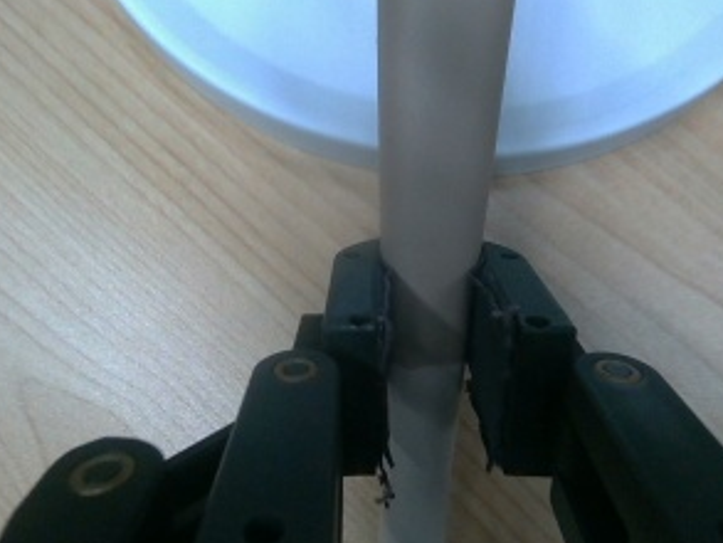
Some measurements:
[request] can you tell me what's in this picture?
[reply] a dark two-fingered gripper is holding a pale greyish rod over a wood-grain surface, with a round whitish object partly in view at the top.
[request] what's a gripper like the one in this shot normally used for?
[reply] it's used for grabbing and holding things.
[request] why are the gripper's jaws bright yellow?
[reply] they're not yellow, they're dark, close to black
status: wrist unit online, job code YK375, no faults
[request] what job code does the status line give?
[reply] it's YK375
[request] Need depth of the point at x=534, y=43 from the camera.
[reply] 5.0 in.
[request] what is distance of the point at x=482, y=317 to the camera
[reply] Around 3.4 in.
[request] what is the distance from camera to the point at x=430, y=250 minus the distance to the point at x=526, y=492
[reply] Close to -1.5 in.
